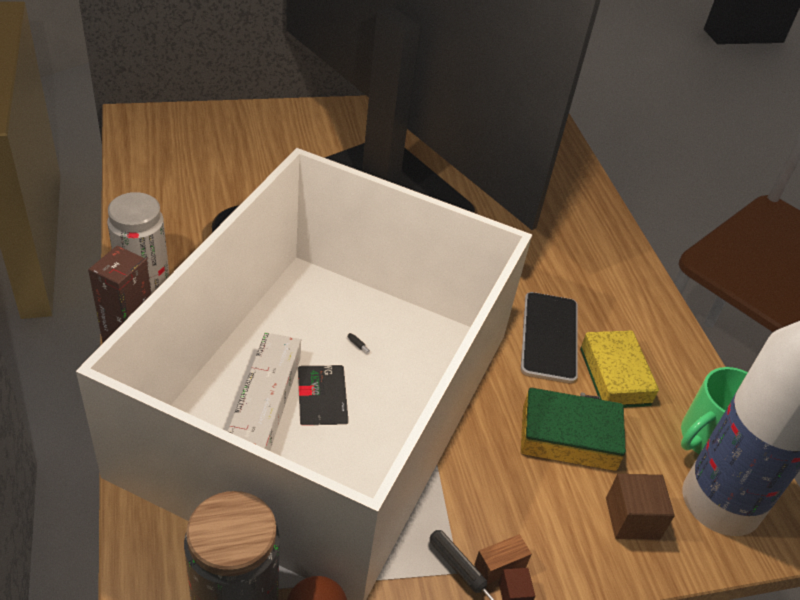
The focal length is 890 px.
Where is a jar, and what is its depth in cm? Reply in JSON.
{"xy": [232, 549], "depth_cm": 72.4}
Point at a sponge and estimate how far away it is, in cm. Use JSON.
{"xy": [573, 429], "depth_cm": 97.6}
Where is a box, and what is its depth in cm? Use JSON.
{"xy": [266, 390], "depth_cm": 96.6}
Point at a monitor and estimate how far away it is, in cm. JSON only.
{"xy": [456, 87], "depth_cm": 107.1}
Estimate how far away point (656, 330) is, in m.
1.15
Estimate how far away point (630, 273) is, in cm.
122.4
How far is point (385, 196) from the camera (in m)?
1.04
